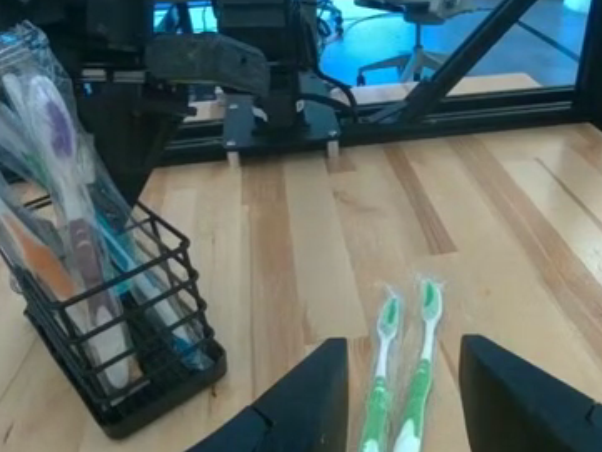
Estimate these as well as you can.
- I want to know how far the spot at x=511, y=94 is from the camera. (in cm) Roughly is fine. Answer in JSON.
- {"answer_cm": 64}
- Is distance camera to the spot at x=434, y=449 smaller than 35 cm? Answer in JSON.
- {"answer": true}
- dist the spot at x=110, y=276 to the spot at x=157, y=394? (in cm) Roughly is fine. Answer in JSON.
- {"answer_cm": 8}
